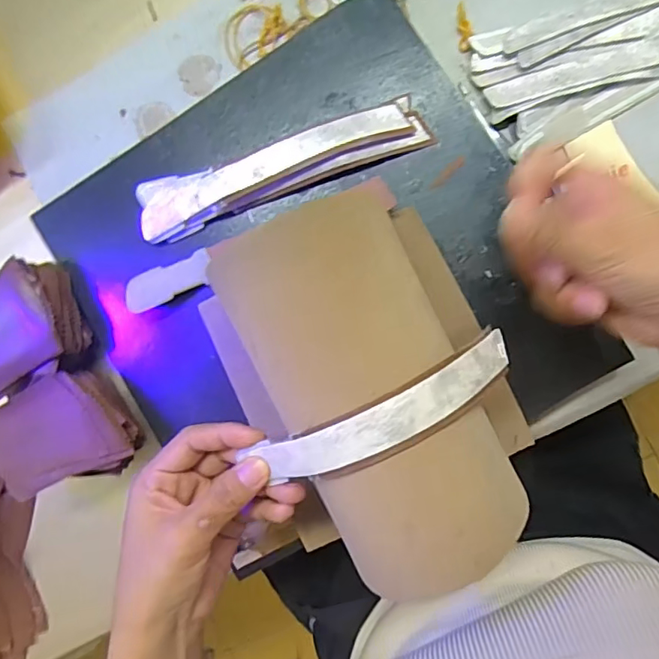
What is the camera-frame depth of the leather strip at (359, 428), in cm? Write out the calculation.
Edges: (237, 461), (500, 330)
Actual size across the line of sight ≈ 14.1 cm
Size in the image = √((500 - 237)² + (461 - 330)²) = 294 px
Focal length ≈ 520 px
Depth = focal length · actual size / size in the image = 520 · 14.1 / 294 = 24.9 cm
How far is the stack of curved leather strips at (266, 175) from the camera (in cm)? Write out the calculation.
Edges: (139, 220), (423, 125)
Actual size across the line of sight ≈ 20.1 cm
Size in the image = √((423 - 139)² + (220 - 125)²) = 299 px
Depth = focal length · actual size / size in the image = 520 · 20.1 / 299 = 35.0 cm
